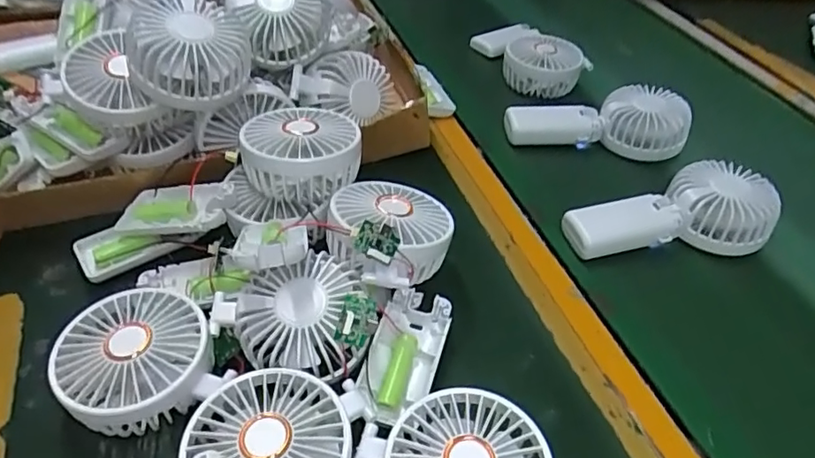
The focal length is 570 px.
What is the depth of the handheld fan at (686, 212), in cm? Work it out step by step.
Opposite edges: (563, 214), (780, 210)
True size ≈ 18.5 cm
Apparent size = √((780 - 563)² + (214 - 210)²) = 217 px
Depth = focal length · true size / apparent size = 570 · 18.5 / 217 = 48.6 cm
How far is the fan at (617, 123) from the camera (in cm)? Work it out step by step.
Opposite edges: (505, 110), (689, 134)
True size ≈ 18.8 cm
Apparent size = √((689 - 505)² + (134 - 110)²) = 186 px
Depth = focal length · true size / apparent size = 570 · 18.8 / 186 = 57.6 cm
